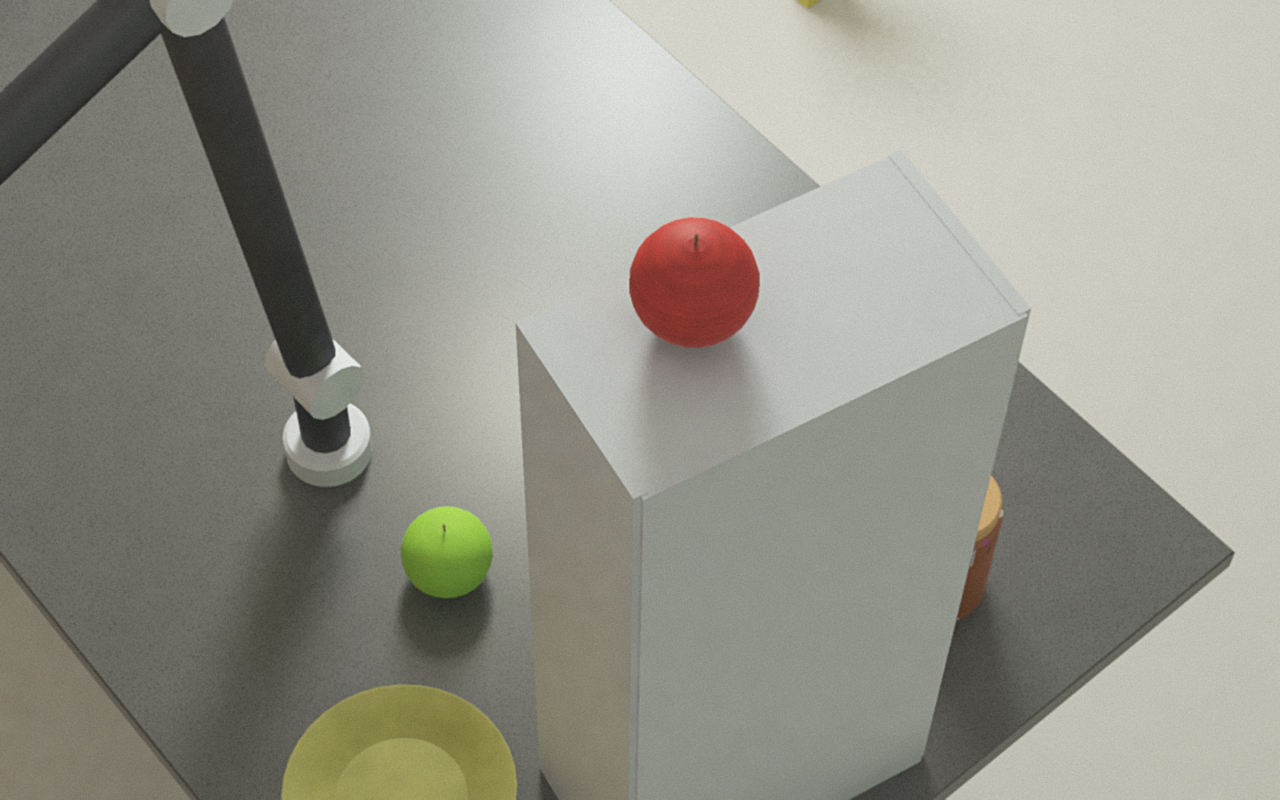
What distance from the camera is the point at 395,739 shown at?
211.3 cm

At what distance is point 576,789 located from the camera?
6.569 ft

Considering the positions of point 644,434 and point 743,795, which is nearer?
point 644,434

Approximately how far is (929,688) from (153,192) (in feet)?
3.23

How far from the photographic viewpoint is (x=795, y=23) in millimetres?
3815

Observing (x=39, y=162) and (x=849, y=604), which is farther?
(x=39, y=162)

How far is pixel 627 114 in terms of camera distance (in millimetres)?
2529

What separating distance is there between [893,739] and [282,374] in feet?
2.06

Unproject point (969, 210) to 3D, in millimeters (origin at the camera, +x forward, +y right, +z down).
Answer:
(3604, 492, -283)

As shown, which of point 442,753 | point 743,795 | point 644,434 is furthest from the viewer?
point 442,753

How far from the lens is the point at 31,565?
2.21 meters

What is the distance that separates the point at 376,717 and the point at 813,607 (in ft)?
1.75

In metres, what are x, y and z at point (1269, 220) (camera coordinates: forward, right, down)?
(3.599, 0.939, -0.268)

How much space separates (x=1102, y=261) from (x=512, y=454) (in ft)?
4.99

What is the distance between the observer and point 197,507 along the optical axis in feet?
7.38

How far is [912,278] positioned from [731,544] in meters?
0.21

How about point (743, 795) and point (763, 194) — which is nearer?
point (743, 795)

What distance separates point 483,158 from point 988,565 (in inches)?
27.98

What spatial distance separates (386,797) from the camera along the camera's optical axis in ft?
6.83

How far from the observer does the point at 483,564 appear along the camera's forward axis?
2161mm

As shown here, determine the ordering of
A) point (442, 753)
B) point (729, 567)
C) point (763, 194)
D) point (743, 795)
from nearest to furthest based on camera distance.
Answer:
point (729, 567)
point (743, 795)
point (442, 753)
point (763, 194)

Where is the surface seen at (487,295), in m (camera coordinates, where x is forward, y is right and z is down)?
(2.393, -0.151, -0.104)

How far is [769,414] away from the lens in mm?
1523
